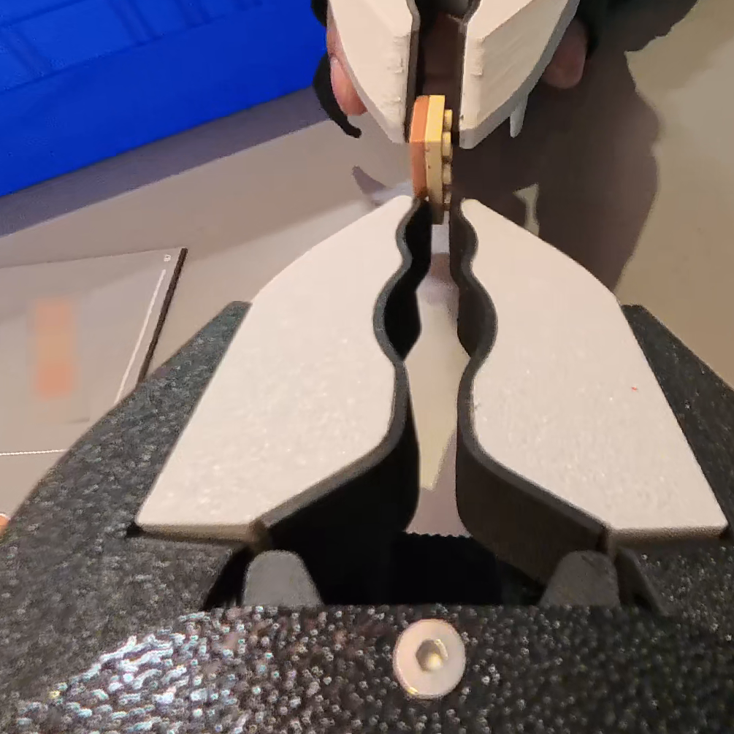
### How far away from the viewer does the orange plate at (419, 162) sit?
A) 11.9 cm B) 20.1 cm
A

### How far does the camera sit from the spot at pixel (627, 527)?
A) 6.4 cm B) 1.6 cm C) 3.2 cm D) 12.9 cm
A

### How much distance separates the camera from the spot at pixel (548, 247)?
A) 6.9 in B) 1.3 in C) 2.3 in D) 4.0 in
D

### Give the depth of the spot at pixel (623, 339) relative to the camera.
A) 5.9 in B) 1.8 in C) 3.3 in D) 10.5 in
C

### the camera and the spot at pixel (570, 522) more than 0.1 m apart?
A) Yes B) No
B

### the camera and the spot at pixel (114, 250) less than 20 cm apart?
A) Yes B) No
B

